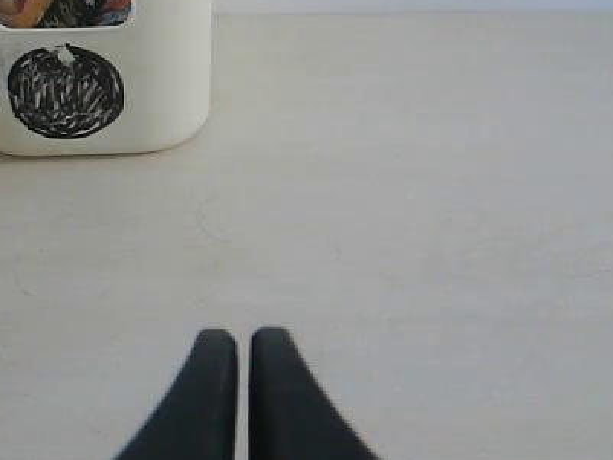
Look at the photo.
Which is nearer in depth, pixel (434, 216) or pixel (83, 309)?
pixel (83, 309)
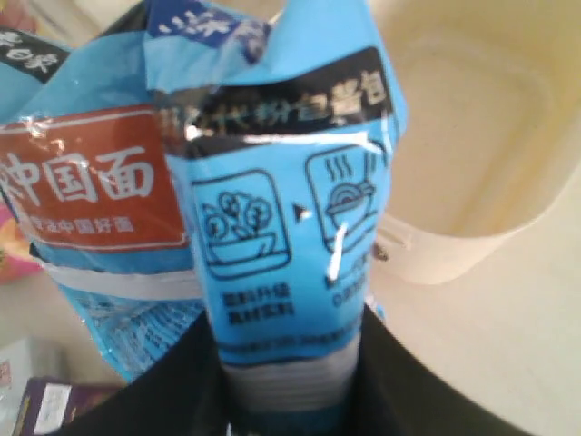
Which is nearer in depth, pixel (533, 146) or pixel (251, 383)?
pixel (251, 383)
